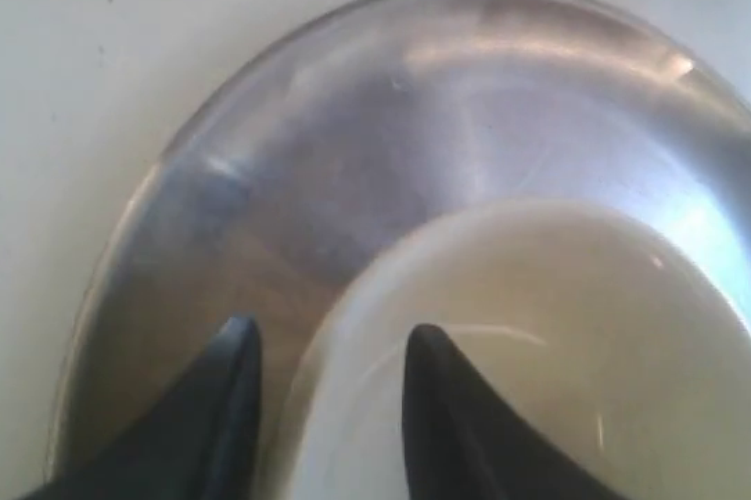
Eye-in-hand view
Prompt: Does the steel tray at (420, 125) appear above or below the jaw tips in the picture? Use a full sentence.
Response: The steel tray at (420, 125) appears above the jaw tips in the picture.

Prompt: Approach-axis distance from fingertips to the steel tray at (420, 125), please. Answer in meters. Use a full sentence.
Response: The gripper's remaining advance to be level with the steel tray at (420, 125) is 0.089 m.

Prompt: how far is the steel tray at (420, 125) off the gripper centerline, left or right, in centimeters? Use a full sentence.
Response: Measured sideways from the fingers, the position of the steel tray at (420, 125) is 2.6 cm to the right.

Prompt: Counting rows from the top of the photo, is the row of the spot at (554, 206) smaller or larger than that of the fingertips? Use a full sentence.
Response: The row number is smaller for the spot at (554, 206).

